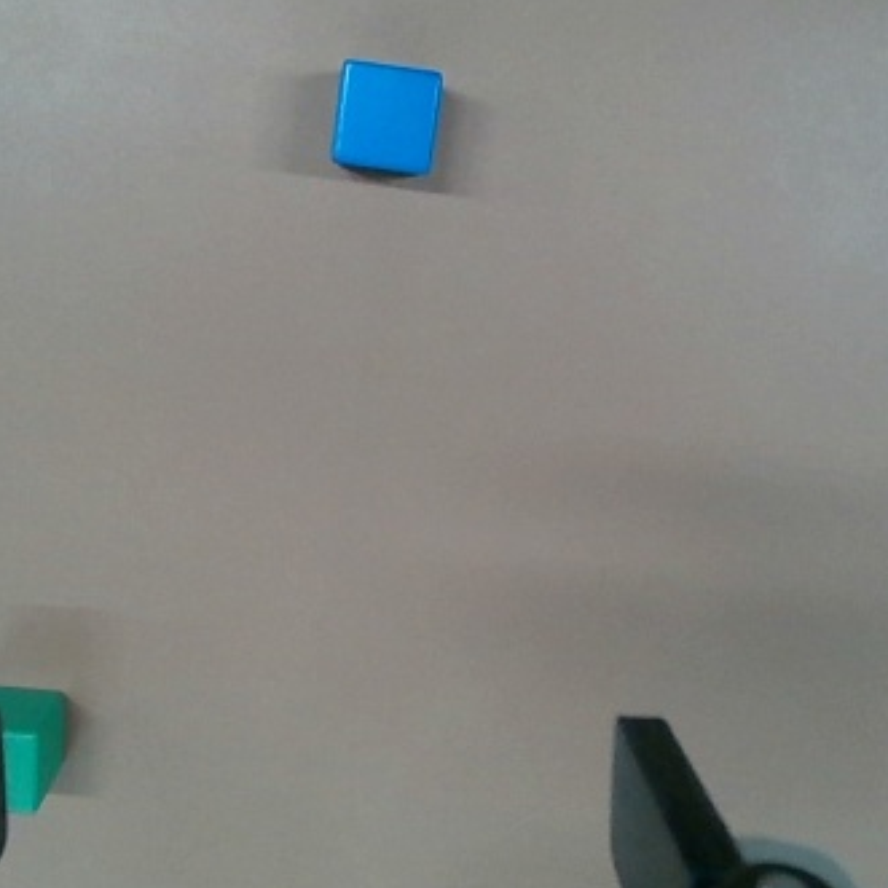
### Compute the x-y correction (gripper frame, no approach) needed to point the gripper at the blue block at (390, 103). Use millimetres.
15 to the right, then 146 up

### how far ahead along the gripper direction is the blue block at (390, 103)
Use millimetres. Number only.
362

